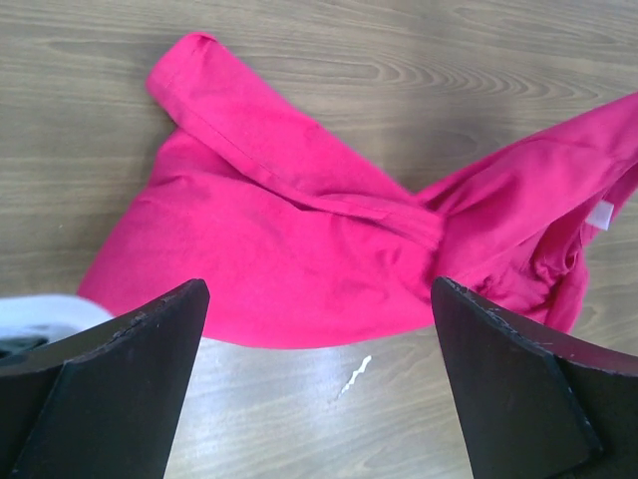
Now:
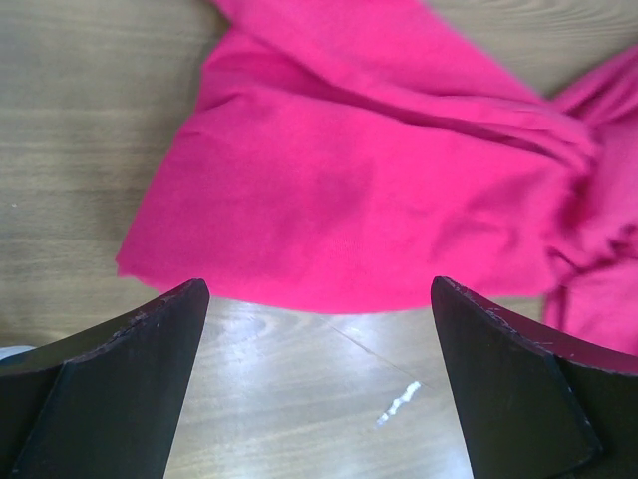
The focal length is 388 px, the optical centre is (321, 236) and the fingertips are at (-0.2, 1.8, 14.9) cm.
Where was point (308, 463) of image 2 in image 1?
[288, 429]
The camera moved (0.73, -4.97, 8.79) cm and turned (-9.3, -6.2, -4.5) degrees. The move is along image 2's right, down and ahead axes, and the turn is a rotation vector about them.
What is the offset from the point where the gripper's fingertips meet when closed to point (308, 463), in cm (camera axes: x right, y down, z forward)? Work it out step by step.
Match in image 1: (288, 429)
Lens distortion: small
Without the rotation = (288, 429) rotated by (9.3, 6.2, 4.5) degrees = (319, 354)
Disparity in y = 354 - 463 = -109 px
Pixels from centre = 354 - 236 = 118 px
Depth = (focal length * move down - pixels from centre * move ahead) / disparity = (388 * (-4.97) - 118 * 8.79) / (-109) = (-1928.36 - 1037.22) / (-109) = -2965.58 / (-109) = 27.2 cm
Right of the camera: about -0.9 cm
Down from the camera: about 16.2 cm
From the fingertips = (right, down, depth) - fingertips = (-0.9, 16.2, 27.2) - (-0.2, 1.8, 14.9) = (-0.7, 14.4, 12.3) cm
Is that point where the fingertips would close? no
